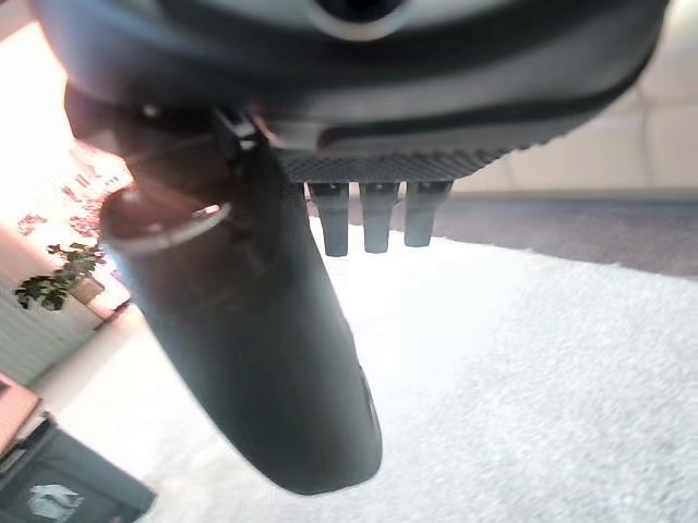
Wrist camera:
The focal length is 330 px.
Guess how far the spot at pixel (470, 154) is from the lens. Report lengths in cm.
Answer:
I'd estimate 6.4cm.
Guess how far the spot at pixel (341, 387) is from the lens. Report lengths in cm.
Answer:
I'd estimate 7.5cm.
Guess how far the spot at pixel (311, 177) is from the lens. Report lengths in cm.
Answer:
I'd estimate 7.7cm.
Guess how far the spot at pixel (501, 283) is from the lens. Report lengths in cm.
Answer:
I'd estimate 69.2cm.
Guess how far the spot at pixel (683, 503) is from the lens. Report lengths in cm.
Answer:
I'd estimate 30.3cm.
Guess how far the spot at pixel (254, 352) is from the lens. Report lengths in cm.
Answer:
I'd estimate 6.3cm.
